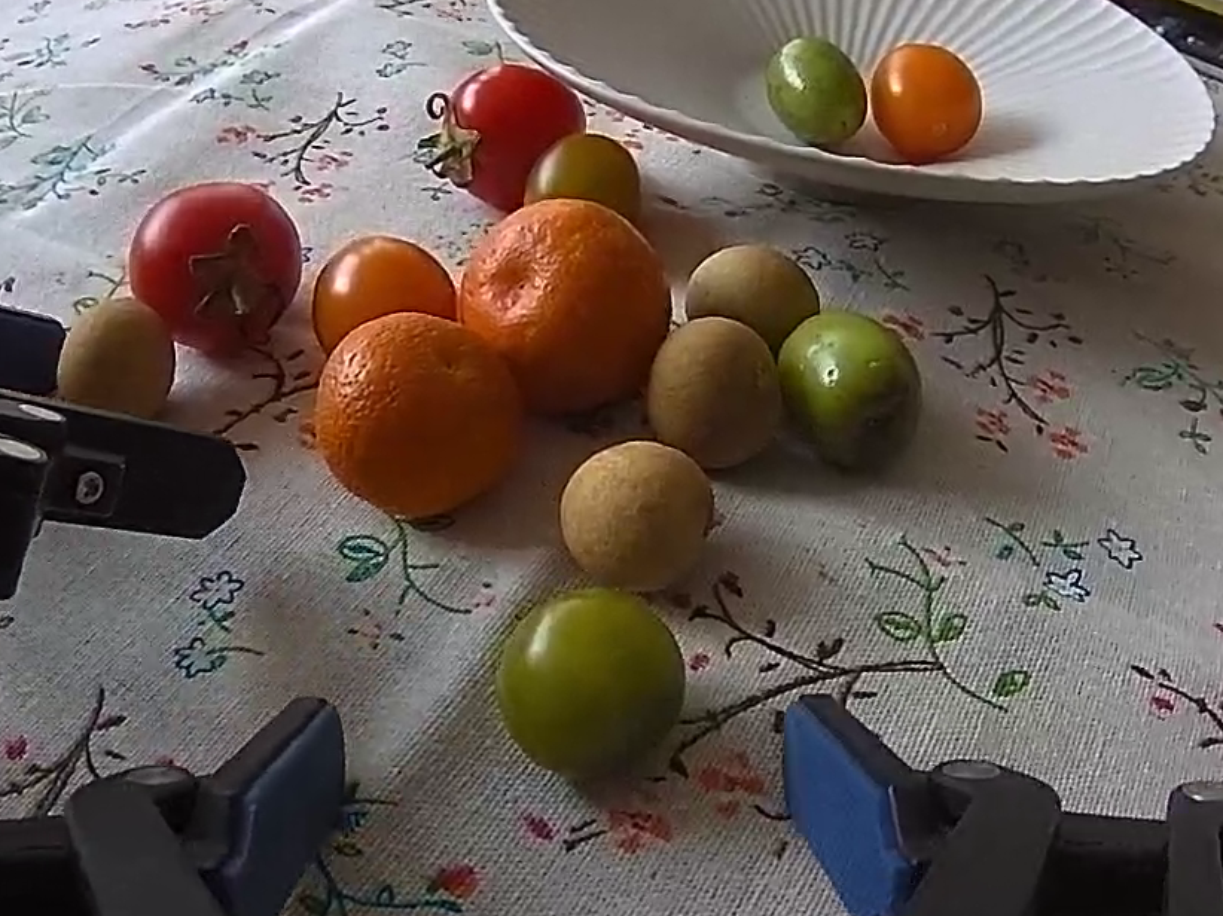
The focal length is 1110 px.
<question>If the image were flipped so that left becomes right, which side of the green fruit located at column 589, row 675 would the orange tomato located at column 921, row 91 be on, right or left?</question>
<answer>left</answer>
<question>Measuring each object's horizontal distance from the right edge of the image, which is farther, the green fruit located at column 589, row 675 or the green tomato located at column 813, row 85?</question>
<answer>the green fruit</answer>
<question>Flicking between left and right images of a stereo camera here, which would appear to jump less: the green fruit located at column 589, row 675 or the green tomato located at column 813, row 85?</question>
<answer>the green tomato</answer>
